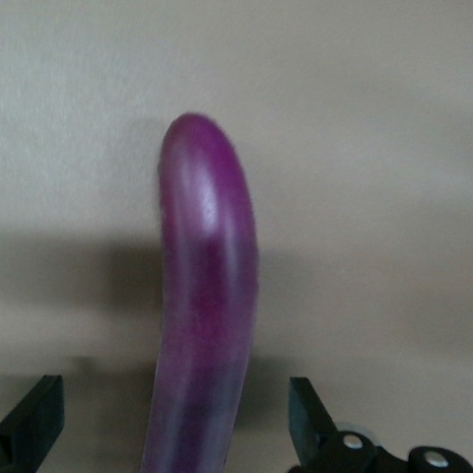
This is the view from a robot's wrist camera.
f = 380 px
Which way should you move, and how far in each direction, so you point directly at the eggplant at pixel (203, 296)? right by 1.1 cm, up by 4.6 cm
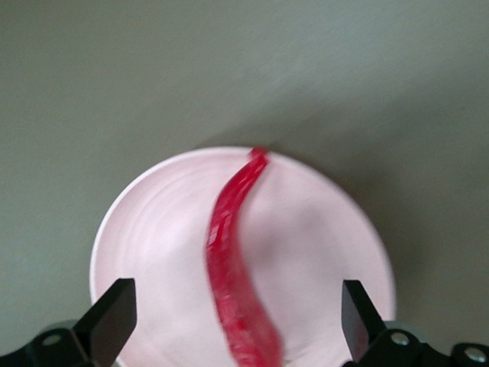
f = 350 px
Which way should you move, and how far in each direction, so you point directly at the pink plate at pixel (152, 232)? left by 6.7 cm, up by 0.1 cm
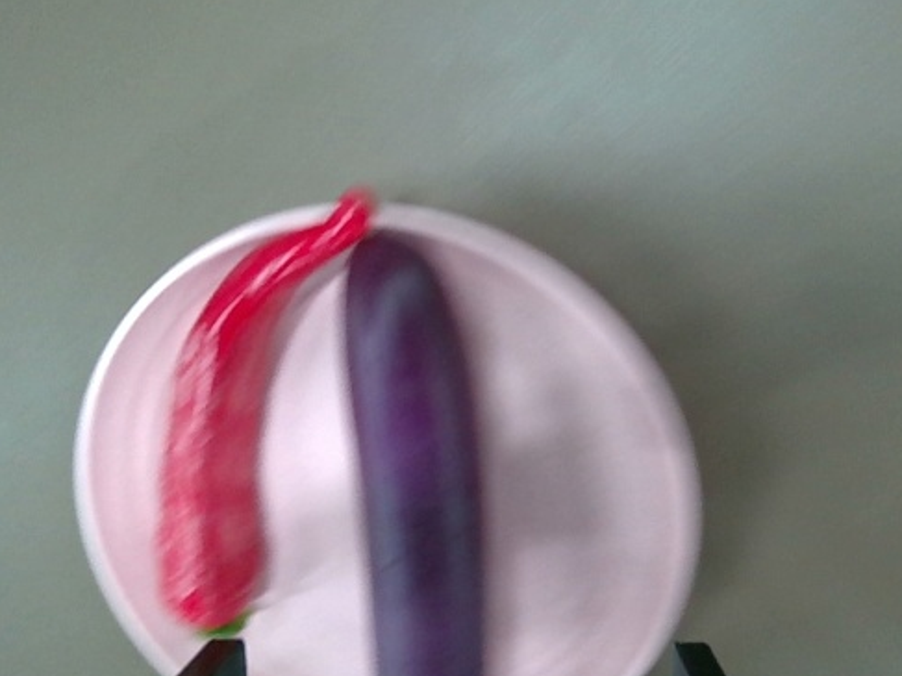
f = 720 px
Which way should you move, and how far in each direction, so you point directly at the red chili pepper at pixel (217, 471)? left by 8.4 cm, up by 2.9 cm
